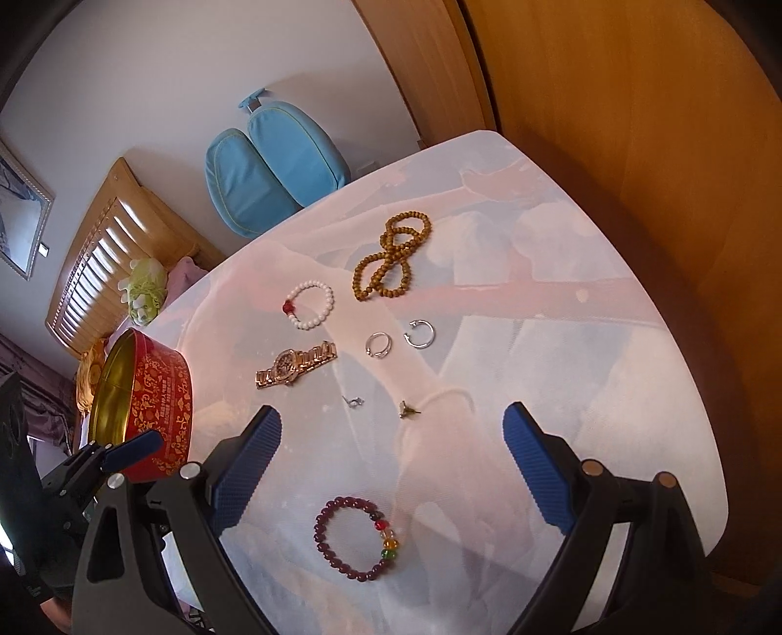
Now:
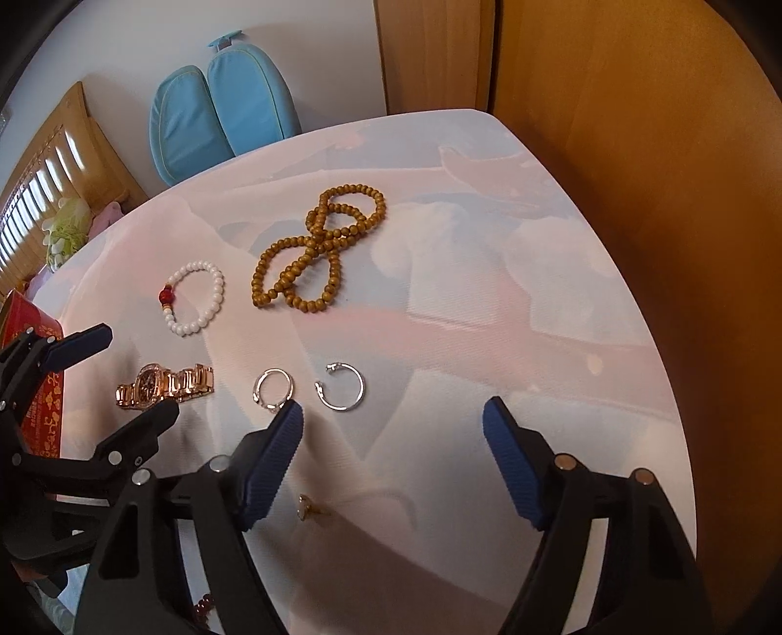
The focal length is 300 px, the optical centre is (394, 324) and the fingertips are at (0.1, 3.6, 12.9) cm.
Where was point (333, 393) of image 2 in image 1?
[416, 338]
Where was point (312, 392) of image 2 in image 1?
[402, 341]
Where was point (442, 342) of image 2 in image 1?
[478, 298]
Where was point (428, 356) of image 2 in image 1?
[471, 307]
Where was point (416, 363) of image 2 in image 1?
[464, 312]
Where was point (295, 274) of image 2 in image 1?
[381, 275]
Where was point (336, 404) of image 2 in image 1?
[418, 344]
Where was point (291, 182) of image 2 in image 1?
[361, 217]
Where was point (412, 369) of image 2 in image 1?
[462, 316]
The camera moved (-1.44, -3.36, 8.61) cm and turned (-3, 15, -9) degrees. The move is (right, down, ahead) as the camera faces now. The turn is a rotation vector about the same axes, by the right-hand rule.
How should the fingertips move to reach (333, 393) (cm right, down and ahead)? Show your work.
In image 1: (416, 338)
Lens distortion: small
With the camera's turn undone = (416, 338) rotated by (3, -15, 9) degrees = (336, 319)
Parallax in y = 319 − 393 = -74 px
Pixels from centre = 319 − 324 = -5 px
Depth = (focal length × move down − pixels from centre × move ahead) / parallax = (300 × (-3.36) − (-5) × 8.61) / (-74) = (-1008 − (-43.05)) / (-74) = -964.95 / (-74) = 13.0 cm
Right of the camera = (x − centre x) × depth / focal length = (333 − 394) × 13.0 / 300 = -2.6 cm
Down from the camera = (y − centre y) × depth / focal length = (393 − 324) × 13.0 / 300 = 3.0 cm
From the fingertips = (right, down, depth) − fingertips = (-2.6, 3.0, 13.0) − (0.1, 3.6, 12.9) = (-2.7, -0.6, 0.1) cm
Between the fingers? maybe
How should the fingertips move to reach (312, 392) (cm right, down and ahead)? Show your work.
In image 1: (402, 341)
Lens distortion: small
With the camera's turn undone = (402, 341) rotated by (3, -15, 9) degrees = (321, 320)
Parallax in y = 320 − 392 = -72 px
Pixels from centre = 320 − 324 = -4 px
Depth = (focal length × move down − pixels from centre × move ahead) / parallax = (300 × (-3.36) − (-4) × 8.61) / (-72) = (-1008 − (-34.44)) / (-72) = -973.56 / (-72) = 13.5 cm
Right of the camera ≈ -3.9 cm
Down from the camera ≈ 3.2 cm
From the fingertips = (right, down, depth) − fingertips = (-3.9, 3.2, 13.5) − (0.1, 3.6, 12.9) = (-4.0, -0.4, 0.6) cm
Between the fingers? maybe
